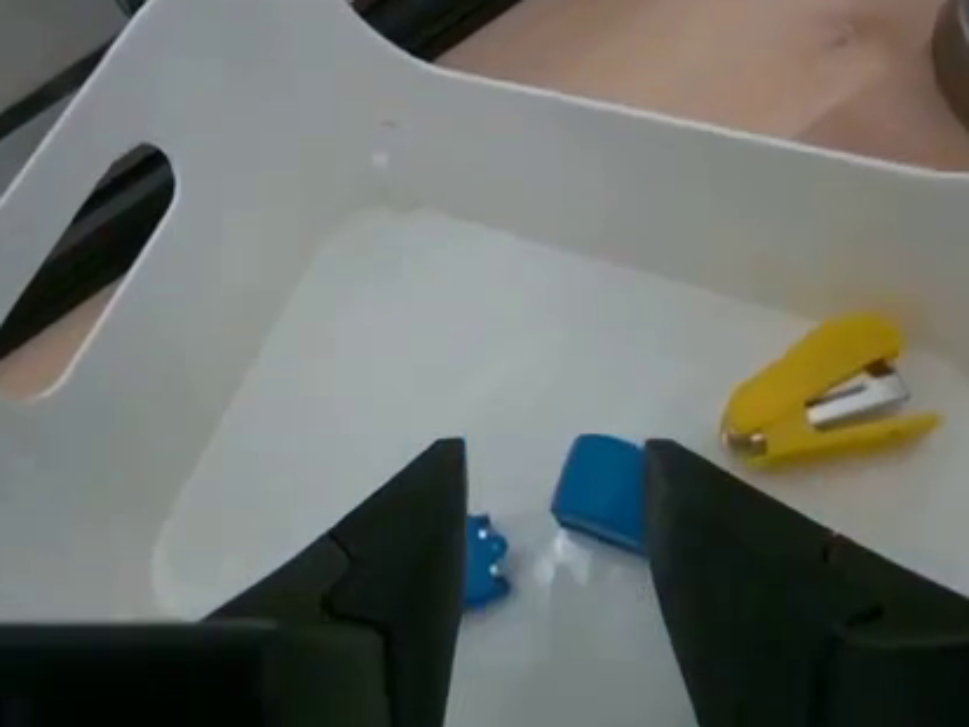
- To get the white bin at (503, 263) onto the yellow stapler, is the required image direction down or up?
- Down
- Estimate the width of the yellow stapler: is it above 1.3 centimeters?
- Yes
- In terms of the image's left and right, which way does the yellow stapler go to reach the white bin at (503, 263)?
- Left
